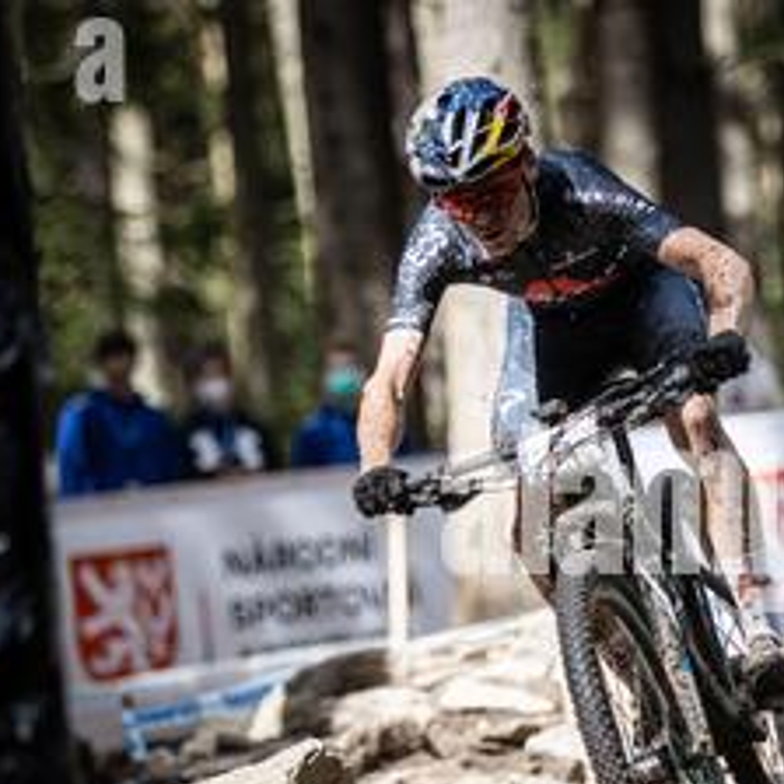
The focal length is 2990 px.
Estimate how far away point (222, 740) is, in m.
12.297
